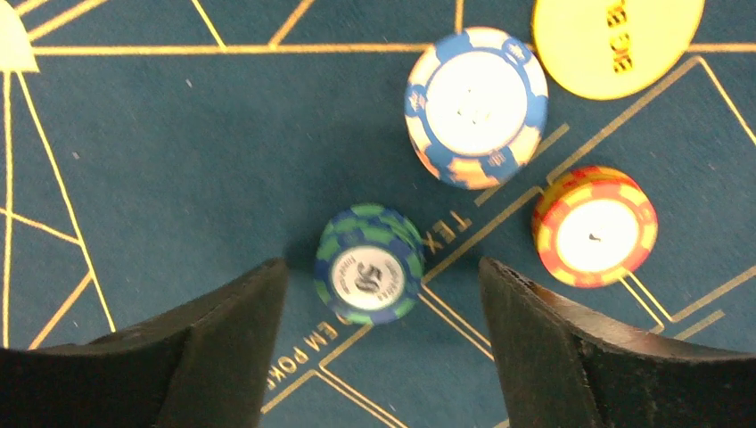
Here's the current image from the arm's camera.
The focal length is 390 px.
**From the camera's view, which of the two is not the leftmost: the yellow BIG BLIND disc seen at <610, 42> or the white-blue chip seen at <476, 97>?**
The yellow BIG BLIND disc.

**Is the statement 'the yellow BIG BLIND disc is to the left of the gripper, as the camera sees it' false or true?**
False.

